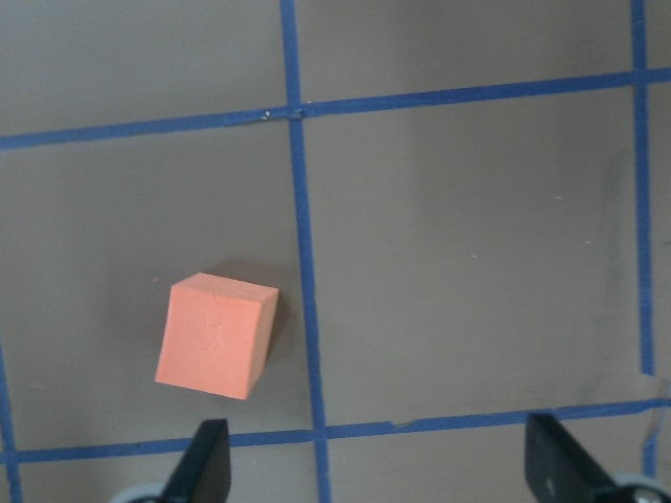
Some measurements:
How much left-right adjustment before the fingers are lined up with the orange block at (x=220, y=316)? left 3.3 in
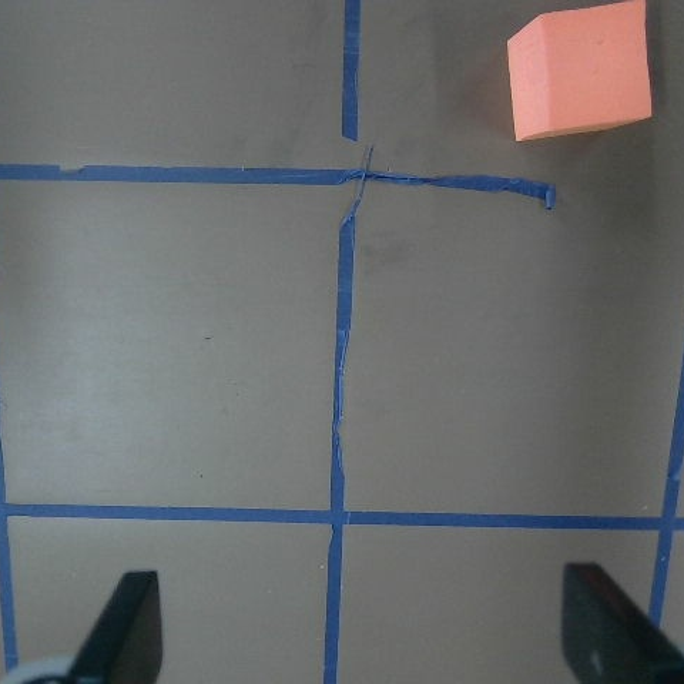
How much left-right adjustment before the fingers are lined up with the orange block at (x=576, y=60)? right 5.2 in
